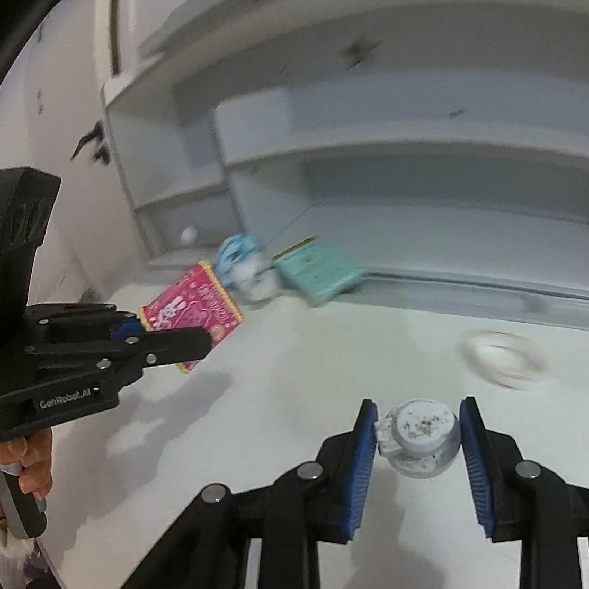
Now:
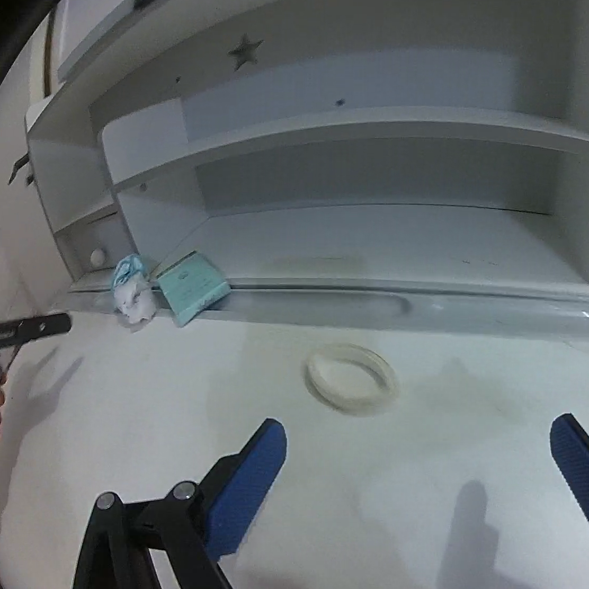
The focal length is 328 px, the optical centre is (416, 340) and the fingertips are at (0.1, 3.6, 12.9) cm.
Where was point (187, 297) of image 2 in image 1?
[320, 280]
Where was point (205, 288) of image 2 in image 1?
[338, 273]
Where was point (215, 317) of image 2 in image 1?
[352, 301]
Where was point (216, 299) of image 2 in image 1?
[353, 284]
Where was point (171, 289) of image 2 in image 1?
[298, 271]
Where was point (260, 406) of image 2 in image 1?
[425, 380]
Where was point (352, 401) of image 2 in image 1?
[511, 378]
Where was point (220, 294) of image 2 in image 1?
[357, 280]
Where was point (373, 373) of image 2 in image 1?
[523, 357]
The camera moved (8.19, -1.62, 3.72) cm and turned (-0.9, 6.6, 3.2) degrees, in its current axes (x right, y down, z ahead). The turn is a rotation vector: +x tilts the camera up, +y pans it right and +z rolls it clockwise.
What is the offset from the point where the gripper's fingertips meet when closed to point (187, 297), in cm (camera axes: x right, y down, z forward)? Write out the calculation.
Same point in image 1: (320, 280)
Lens distortion: too large to triangulate
Depth ~ 22.9 cm
Right of the camera ~ -19.7 cm
Down from the camera ~ -3.7 cm
From the fingertips = (right, down, depth) - fingertips = (-19.7, -3.7, 22.9) - (0.1, 3.6, 12.9) = (-19.8, -7.3, 10.0) cm
Is that point where the fingertips would close? no
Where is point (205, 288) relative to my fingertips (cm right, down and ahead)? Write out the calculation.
Same point in image 1: (338, 273)
Lens distortion: too large to triangulate
Depth ~ 23.8 cm
Right of the camera ~ -18.3 cm
Down from the camera ~ -4.5 cm
From the fingertips = (right, down, depth) - fingertips = (-18.3, -4.5, 23.8) - (0.1, 3.6, 12.9) = (-18.4, -8.1, 10.9) cm
Is that point where the fingertips would close? no
